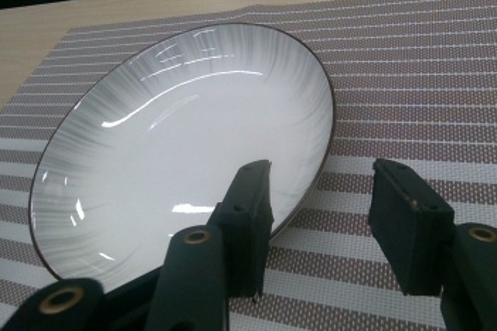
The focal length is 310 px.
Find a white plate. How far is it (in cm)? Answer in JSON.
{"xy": [215, 102], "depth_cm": 22.1}
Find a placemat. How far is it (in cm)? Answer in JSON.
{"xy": [443, 61], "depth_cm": 19.8}
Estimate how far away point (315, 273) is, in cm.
14.9
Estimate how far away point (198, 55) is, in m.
0.227
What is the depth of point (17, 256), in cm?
19.8
